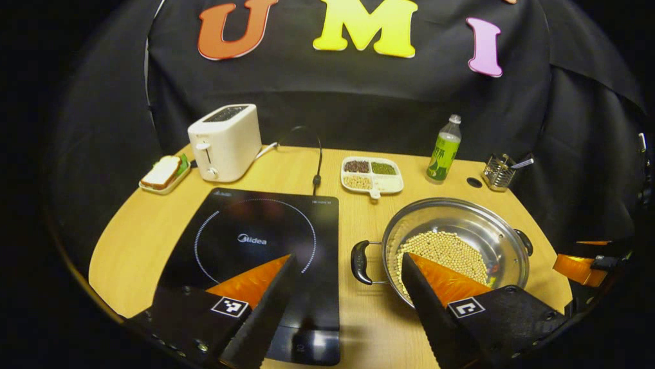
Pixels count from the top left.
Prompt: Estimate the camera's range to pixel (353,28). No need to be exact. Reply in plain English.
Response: It's about 18 in away.

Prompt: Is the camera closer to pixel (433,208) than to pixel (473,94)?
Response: yes

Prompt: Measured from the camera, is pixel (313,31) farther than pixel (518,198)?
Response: no

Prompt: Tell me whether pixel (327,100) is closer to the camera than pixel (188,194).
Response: no

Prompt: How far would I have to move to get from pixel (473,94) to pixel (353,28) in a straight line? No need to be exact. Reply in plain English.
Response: That's roughly 20 in.

